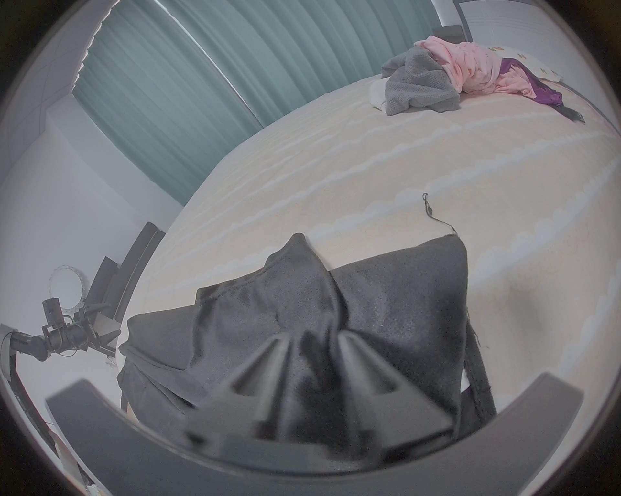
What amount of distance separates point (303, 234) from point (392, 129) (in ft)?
0.660

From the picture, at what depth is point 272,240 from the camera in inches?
7.04

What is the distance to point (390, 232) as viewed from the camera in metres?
0.116

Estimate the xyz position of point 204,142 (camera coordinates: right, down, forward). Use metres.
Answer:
(-1.041, -1.038, 1.313)

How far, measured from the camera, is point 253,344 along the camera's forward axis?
127 millimetres

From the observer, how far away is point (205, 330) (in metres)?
0.155

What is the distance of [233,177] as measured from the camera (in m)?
0.457

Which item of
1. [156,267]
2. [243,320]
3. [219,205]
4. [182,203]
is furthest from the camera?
[182,203]

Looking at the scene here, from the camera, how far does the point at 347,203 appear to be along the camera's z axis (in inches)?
6.04

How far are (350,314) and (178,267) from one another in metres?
0.363

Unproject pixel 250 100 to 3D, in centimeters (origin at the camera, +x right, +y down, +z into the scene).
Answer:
(-46.7, -115.3, 100.3)

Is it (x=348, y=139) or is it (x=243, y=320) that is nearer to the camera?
(x=243, y=320)

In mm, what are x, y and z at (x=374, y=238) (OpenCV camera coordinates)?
(48, -7, 120)

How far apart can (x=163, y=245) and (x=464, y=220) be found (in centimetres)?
87.8

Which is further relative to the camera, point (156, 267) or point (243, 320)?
point (156, 267)

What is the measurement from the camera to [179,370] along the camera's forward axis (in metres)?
0.125

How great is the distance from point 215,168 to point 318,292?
1.243 m

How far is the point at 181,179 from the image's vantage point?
165.9 cm

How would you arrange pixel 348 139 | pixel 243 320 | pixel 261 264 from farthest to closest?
pixel 348 139
pixel 261 264
pixel 243 320

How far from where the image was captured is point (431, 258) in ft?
0.265

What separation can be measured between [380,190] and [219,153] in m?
1.838

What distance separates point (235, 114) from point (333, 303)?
5.436ft

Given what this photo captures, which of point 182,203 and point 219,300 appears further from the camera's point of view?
point 182,203
